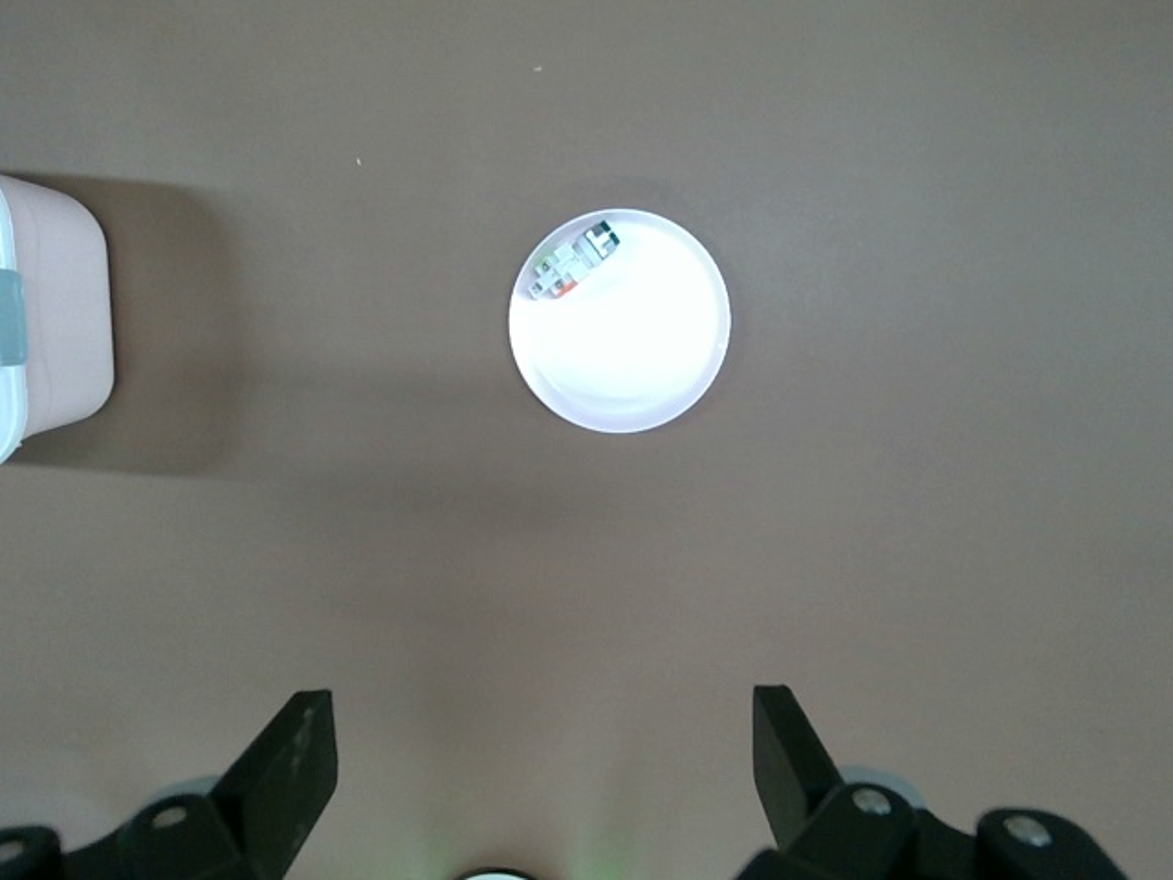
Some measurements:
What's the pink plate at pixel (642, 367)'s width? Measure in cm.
18.6 centimeters
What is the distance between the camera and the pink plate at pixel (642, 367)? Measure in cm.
61.3 centimeters
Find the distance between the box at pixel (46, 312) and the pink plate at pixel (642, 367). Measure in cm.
46.1 centimeters
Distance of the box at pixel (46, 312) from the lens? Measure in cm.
52.5 centimeters
